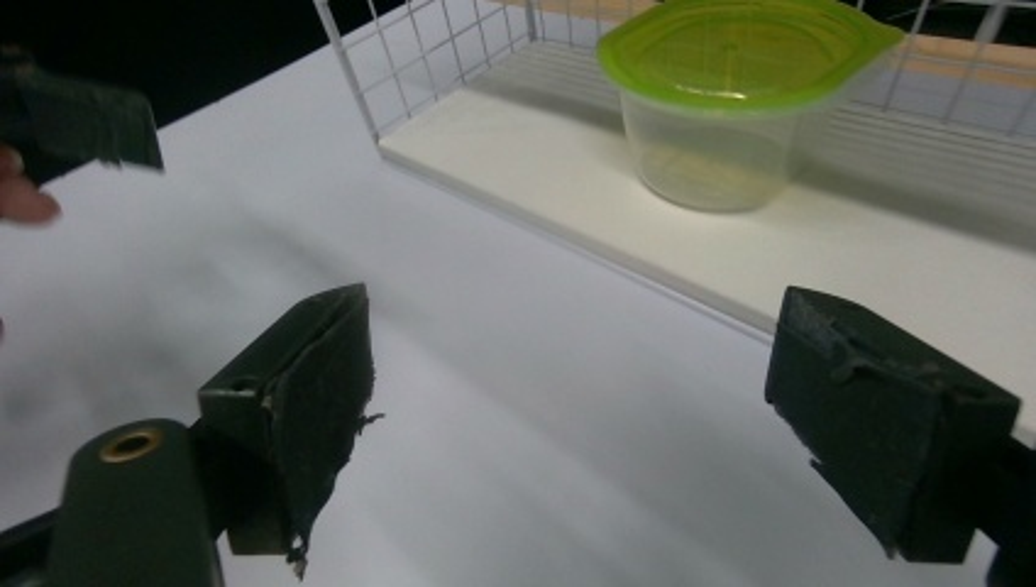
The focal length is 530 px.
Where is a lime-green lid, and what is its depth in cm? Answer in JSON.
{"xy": [736, 55], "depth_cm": 22.2}
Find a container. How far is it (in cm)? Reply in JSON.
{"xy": [717, 84], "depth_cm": 20.1}
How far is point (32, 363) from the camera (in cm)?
26.3
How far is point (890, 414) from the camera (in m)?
0.068
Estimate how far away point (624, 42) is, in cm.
22.7
